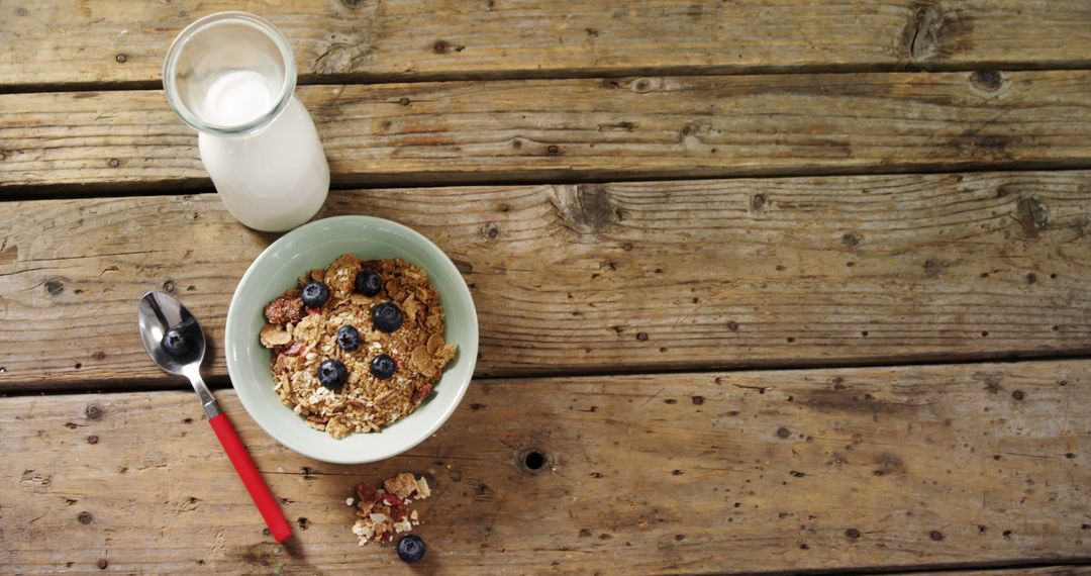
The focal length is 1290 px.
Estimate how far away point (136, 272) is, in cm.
76.3
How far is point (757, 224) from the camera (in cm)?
78.2
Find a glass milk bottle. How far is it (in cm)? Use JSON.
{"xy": [248, 119], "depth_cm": 67.0}
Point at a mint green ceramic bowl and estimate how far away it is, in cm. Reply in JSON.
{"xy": [319, 256], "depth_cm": 74.1}
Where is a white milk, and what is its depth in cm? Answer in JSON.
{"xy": [263, 156], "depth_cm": 67.4}
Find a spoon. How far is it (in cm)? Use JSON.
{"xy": [185, 360], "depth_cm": 74.6}
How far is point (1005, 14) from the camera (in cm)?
80.4
